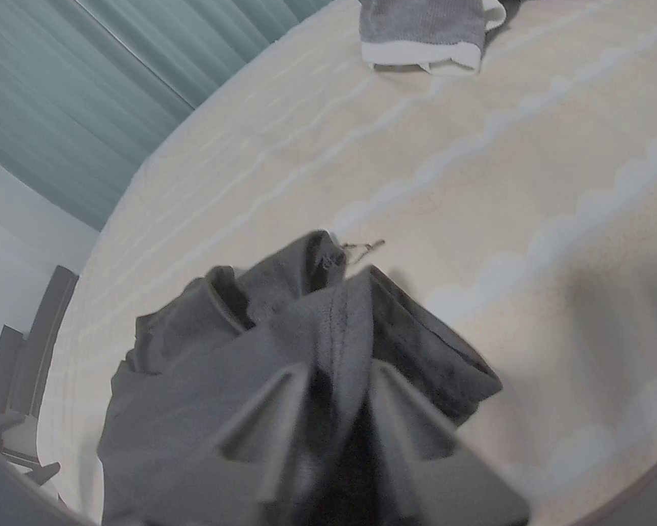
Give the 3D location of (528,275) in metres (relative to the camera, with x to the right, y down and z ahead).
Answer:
(0.082, 0.007, 0.093)

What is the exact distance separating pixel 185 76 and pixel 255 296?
1625 millimetres

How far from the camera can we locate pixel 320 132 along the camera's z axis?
233mm

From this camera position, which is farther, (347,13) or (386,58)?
(347,13)

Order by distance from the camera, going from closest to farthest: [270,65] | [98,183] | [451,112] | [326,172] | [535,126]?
1. [535,126]
2. [451,112]
3. [326,172]
4. [270,65]
5. [98,183]

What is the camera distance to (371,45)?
0.22 meters

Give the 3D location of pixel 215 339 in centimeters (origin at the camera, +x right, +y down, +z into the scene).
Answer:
(-7.5, 5.2, 16.6)

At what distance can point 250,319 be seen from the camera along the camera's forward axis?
15.8cm

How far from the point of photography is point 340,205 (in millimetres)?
173

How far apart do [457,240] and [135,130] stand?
6.509 feet

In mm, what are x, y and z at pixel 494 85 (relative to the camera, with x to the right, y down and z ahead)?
(118, -121, 140)

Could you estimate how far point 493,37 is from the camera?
159 millimetres

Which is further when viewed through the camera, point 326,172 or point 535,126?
point 326,172

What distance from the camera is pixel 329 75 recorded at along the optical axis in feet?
0.96

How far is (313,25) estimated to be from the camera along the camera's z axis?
59.1 centimetres

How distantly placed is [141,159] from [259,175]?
6.176 ft

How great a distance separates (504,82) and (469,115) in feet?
0.14

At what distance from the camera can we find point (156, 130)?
1373 millimetres

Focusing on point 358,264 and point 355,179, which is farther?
point 355,179

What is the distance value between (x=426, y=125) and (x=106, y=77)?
6.174ft

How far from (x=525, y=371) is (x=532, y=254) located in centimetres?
4.8

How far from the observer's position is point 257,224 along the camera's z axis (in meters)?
0.22

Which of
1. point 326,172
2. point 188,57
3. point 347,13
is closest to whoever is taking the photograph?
point 326,172
